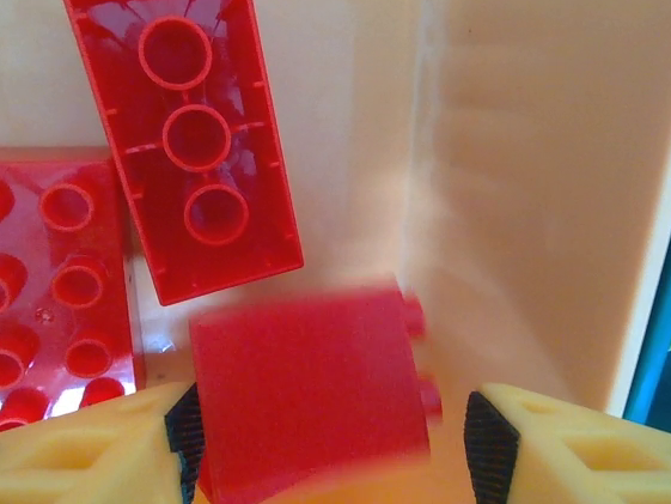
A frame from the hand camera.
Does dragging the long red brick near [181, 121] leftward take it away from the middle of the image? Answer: yes
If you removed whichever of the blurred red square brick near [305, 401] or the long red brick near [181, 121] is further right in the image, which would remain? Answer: the long red brick
